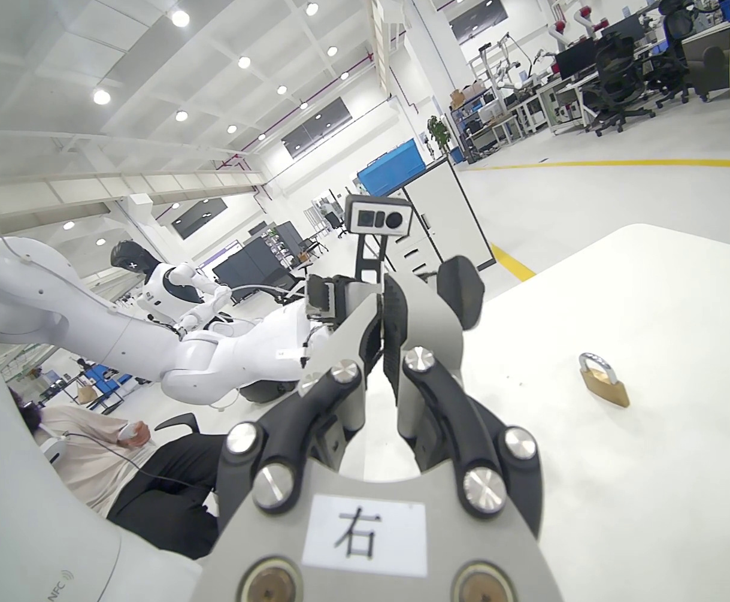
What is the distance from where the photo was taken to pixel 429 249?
88.05 inches

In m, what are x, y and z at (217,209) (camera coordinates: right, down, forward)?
(-3.230, -2.042, 6.317)

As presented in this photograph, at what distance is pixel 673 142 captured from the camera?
2085 mm

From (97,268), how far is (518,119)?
29.612 ft

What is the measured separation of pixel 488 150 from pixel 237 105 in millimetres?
5243

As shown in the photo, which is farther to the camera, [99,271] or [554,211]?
[99,271]

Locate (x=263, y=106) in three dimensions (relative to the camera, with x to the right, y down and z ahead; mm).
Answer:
(-2145, -4195, 5957)

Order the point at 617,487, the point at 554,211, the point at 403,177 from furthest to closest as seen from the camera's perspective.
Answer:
the point at 554,211
the point at 403,177
the point at 617,487

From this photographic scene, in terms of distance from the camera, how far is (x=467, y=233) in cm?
217.1

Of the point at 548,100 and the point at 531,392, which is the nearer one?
the point at 531,392

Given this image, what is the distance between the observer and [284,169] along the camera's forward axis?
6.292 meters

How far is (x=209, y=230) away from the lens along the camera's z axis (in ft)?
20.592

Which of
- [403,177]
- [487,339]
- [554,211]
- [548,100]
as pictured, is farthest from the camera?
[548,100]

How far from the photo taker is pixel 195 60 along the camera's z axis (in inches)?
150.37

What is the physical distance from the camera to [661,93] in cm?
302.6

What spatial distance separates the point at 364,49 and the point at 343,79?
2.813 ft

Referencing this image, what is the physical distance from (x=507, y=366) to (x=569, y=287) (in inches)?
7.10

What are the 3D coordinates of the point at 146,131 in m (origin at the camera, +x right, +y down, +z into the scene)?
(-3.711, -2.884, 4.616)

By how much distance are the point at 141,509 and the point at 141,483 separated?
13.6 centimetres

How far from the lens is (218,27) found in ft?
11.455

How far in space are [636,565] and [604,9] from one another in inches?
307.73

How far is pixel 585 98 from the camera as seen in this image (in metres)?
3.429

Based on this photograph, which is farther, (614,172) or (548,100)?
(548,100)
